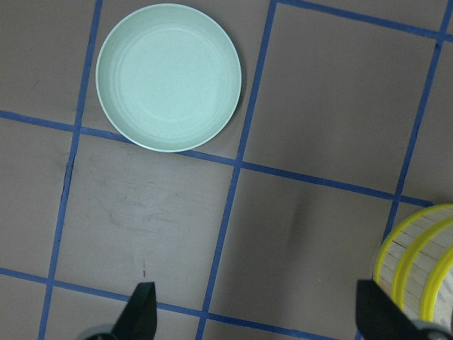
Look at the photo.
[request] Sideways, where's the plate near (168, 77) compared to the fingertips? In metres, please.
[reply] left 0.098 m
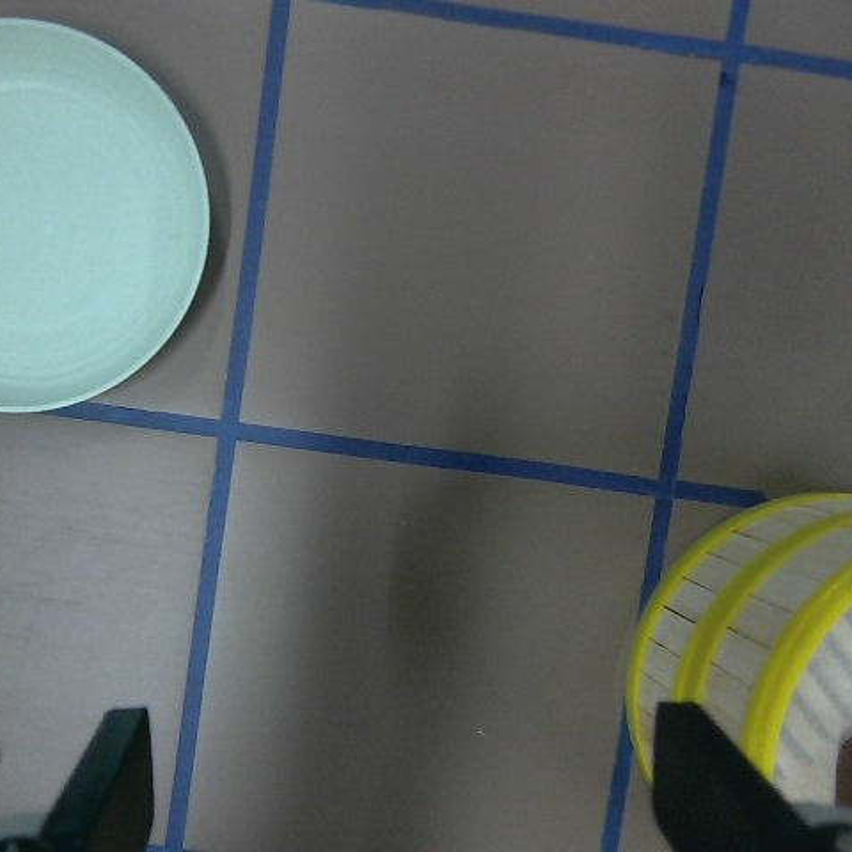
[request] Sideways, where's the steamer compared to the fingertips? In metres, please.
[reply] right 0.172 m
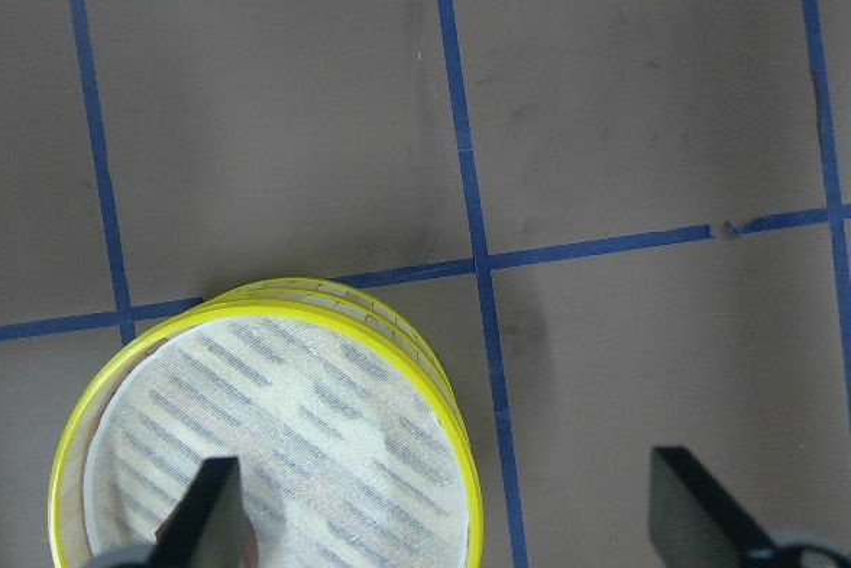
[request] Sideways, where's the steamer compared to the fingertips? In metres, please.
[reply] left 0.082 m
